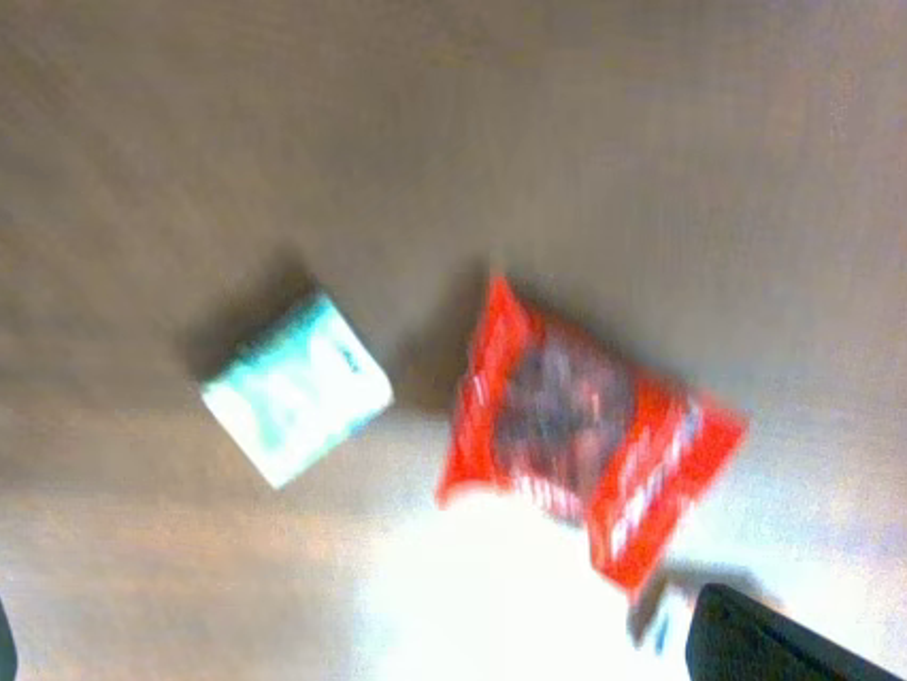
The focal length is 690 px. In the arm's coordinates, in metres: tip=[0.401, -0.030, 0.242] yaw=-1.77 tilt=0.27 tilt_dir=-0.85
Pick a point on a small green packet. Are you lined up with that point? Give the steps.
Small green packet: pixel (299, 392)
Spot straight below the gripper: (269, 338)
Offset right in the picture ≈ 0.013 m
Offset up in the picture ≈ -0.024 m
Picture right, in the arm's axes = (cos(yaw), sin(yaw)) = (cos(-1.77), sin(-1.77)) = (-0.198, -0.980)
Picture up, in the arm's axes = (-sin(yaw), cos(yaw)) = (0.980, -0.198)
Move = offset right × picture right + offset up × picture up = 0.013 × (-0.198, -0.980) + (-0.024) × (0.980, -0.198) = (-0.026, -0.008) m
Goal = tip + move = (0.401, -0.030) + (-0.026, -0.008) = (0.375, -0.038) m
Length of the move = √((-0.026)² + (-0.008)²) = 0.027 m
Lined up (within 0.02 m)? 0.027 ≥ 0.02, so no
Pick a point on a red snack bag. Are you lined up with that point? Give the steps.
Red snack bag: pixel (582, 435)
Spot straight below the gripper: (269, 338)
Offset right in the picture ≈ 0.152 m
Offset up in the picture ≈ -0.050 m
Picture right, in the arm's axes = (cos(yaw), sin(yaw)) = (cos(-1.77), sin(-1.77)) = (-0.198, -0.980)
Picture up, in the arm's axes = (-sin(yaw), cos(yaw)) = (0.980, -0.198)
Move = offset right × picture right + offset up × picture up = 0.152 × (-0.198, -0.980) + (-0.050) × (0.980, -0.198) = (-0.079, -0.139) m
Goal = tip + move = (0.401, -0.030) + (-0.079, -0.139) = (0.322, -0.169) m
Length of the move = √((-0.079)² + (-0.139)²) = 0.160 m
Lined up (within 0.02 m)? 0.160 ≥ 0.02, so no
